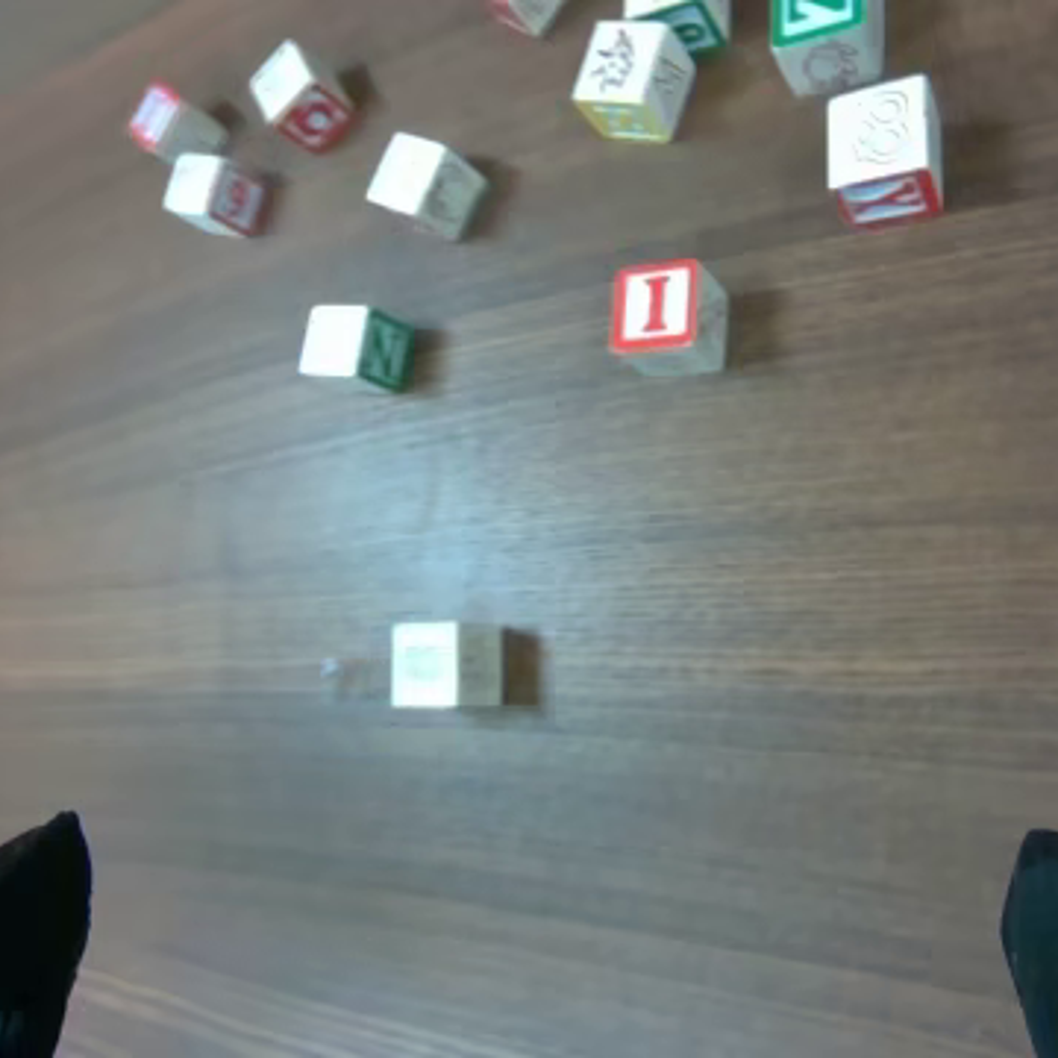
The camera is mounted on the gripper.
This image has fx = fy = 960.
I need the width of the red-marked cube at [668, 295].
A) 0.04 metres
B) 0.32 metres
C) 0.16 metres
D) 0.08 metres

A

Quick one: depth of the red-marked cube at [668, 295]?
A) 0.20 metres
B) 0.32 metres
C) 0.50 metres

B

